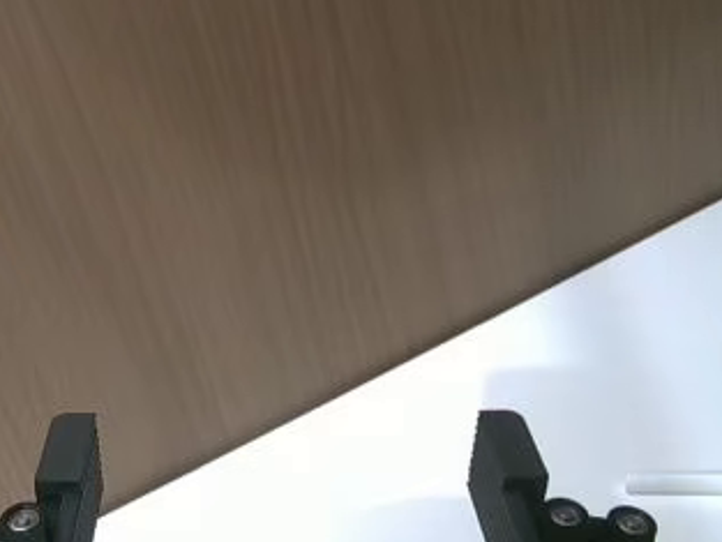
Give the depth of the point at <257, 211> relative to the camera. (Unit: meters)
0.404 meters
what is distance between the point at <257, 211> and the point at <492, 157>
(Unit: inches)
5.1 inches
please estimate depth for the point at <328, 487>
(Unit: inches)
15.7 inches
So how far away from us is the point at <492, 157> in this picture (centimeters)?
46.2 centimeters
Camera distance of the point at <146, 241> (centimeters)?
38.1 centimeters
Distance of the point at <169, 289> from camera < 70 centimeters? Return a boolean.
true
